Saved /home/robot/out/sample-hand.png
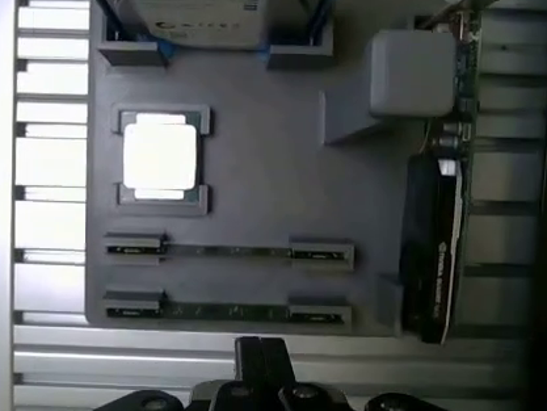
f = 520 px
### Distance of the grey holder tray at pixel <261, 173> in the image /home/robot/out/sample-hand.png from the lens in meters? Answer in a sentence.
From where the picture was taken, the grey holder tray at pixel <261, 173> in the image /home/robot/out/sample-hand.png is about 0.313 m away.

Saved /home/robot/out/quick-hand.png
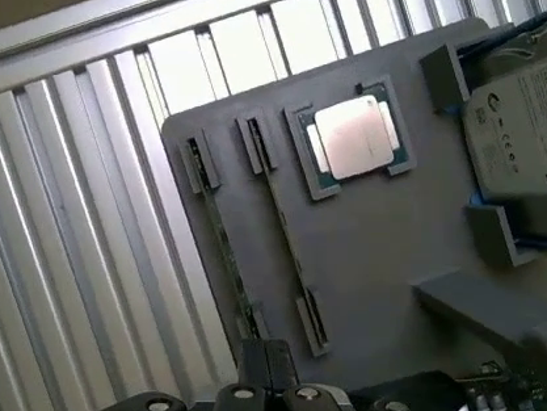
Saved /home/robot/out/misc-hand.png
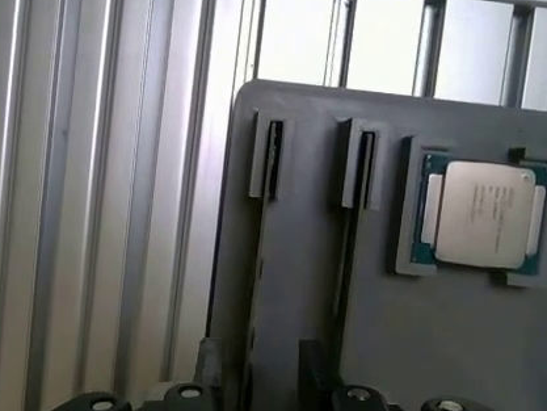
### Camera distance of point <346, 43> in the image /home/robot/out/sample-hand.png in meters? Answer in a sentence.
Point <346, 43> in the image /home/robot/out/sample-hand.png appears at a camera distance of 0.314 m.

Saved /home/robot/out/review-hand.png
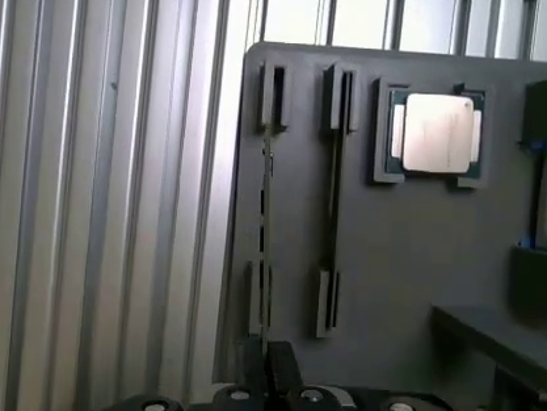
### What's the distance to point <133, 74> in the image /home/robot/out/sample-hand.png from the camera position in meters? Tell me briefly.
Point <133, 74> in the image /home/robot/out/sample-hand.png sits 0.304 m from the camera.

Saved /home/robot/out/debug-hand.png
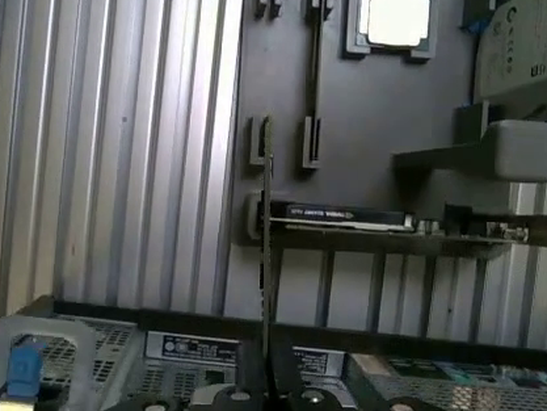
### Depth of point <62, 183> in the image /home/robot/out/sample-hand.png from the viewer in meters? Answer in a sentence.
Point <62, 183> in the image /home/robot/out/sample-hand.png appears at a camera distance of 0.311 m.

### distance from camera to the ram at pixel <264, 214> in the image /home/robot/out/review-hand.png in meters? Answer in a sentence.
The camera sees the ram at pixel <264, 214> in the image /home/robot/out/review-hand.png at a depth of 0.293 m.

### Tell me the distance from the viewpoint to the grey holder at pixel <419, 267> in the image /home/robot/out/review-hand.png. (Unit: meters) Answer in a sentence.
Looking through the camera, the grey holder at pixel <419, 267> in the image /home/robot/out/review-hand.png is about 0.305 m away.

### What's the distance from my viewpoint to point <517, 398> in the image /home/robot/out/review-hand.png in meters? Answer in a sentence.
The distance between the camera and point <517, 398> in the image /home/robot/out/review-hand.png comes out to 0.292 m.

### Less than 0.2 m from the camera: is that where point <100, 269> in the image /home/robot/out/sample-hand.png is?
No

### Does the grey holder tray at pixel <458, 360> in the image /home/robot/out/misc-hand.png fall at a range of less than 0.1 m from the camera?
No

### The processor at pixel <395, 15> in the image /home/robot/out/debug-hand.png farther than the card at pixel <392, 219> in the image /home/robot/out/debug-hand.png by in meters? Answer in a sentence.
Along the optical axis, the processor at pixel <395, 15> in the image /home/robot/out/debug-hand.png is offset behind the card at pixel <392, 219> in the image /home/robot/out/debug-hand.png by 0.058 m.

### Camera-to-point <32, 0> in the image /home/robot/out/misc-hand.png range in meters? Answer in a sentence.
The distance between the camera and point <32, 0> in the image /home/robot/out/misc-hand.png comes out to 0.217 m.

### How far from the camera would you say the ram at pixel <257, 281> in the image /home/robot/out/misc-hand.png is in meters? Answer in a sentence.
The camera sees the ram at pixel <257, 281> in the image /home/robot/out/misc-hand.png at a depth of 0.221 m.

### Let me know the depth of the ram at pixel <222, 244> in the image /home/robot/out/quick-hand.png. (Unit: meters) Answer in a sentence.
By my estimate, the ram at pixel <222, 244> in the image /home/robot/out/quick-hand.png is 0.314 m from the camera.

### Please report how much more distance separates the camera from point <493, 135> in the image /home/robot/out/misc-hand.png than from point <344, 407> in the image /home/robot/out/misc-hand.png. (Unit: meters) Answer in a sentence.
The depth gap between point <344, 407> in the image /home/robot/out/misc-hand.png and the farther point <493, 135> in the image /home/robot/out/misc-hand.png is 0.129 m.

